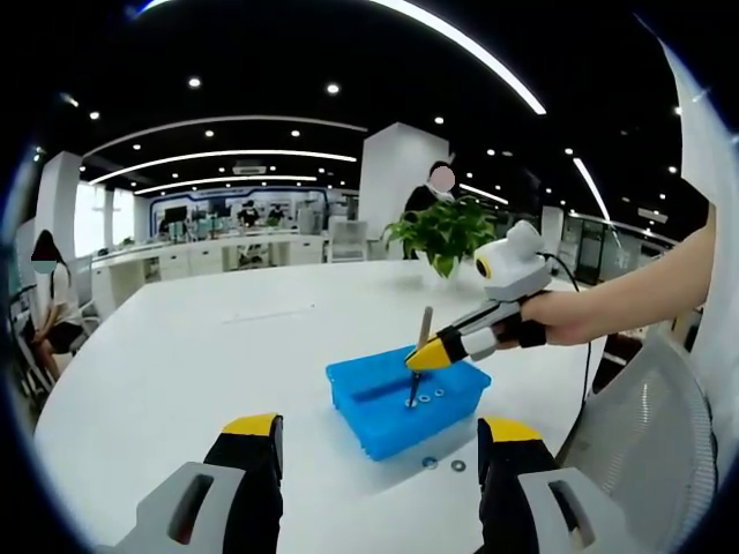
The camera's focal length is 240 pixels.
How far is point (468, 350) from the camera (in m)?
0.228
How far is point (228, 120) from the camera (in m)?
2.363
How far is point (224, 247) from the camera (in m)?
2.225
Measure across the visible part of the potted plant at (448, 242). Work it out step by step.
Real size ~ 20.6 cm
Endpoints: (422, 211), (463, 259)
Size in pixels = sqrt((463 - 422)**2 + (259 - 211)**2) = 63 px
